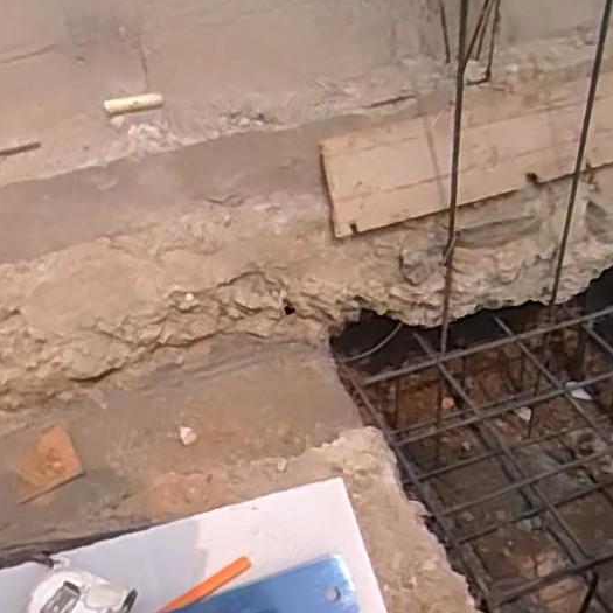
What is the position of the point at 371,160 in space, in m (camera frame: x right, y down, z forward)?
(0.138, -0.304, 1.642)

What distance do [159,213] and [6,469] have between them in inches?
22.90

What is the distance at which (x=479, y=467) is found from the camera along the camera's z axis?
2263mm

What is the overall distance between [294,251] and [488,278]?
1.675ft

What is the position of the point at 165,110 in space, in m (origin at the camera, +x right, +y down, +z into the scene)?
(-0.265, -0.368, 1.505)

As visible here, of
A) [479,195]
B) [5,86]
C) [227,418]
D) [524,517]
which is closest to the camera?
[5,86]

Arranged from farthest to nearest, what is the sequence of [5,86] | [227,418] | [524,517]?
[524,517]
[227,418]
[5,86]

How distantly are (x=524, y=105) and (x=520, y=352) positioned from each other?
0.938m

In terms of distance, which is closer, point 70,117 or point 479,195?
point 70,117

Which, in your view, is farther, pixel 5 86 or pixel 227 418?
pixel 227 418

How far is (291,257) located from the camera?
165.7 centimetres

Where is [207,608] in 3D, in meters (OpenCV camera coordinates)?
(-0.083, 0.254, 0.648)

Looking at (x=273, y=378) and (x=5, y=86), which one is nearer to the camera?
(x=5, y=86)

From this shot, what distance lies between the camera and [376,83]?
1671mm

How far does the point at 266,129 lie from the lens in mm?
1551

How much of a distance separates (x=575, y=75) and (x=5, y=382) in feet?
4.784

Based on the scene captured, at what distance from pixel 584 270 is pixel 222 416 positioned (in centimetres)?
105.9

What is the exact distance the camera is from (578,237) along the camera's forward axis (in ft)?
6.430

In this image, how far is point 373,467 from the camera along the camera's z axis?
3.960ft

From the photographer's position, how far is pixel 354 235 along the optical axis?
1687 millimetres

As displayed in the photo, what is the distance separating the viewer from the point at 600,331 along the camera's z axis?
7.484ft

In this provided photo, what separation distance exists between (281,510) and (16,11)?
1.054 metres

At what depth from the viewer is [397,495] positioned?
1.196 m
